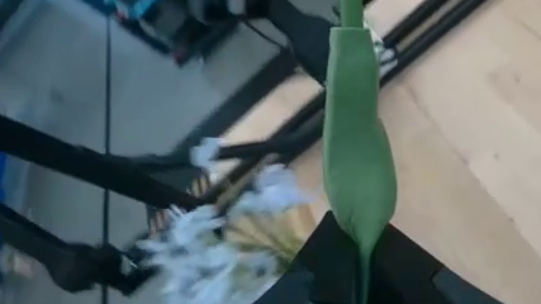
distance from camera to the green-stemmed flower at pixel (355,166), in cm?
Around 8.2 cm.

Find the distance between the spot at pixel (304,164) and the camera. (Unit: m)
That's 0.713 m.

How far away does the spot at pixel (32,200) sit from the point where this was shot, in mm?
3926 mm, roughly.

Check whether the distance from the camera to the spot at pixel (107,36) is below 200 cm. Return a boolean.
false

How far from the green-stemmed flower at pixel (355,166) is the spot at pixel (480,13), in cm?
It comes to 63.8 cm.

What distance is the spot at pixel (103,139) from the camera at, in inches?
Around 136.9 in.

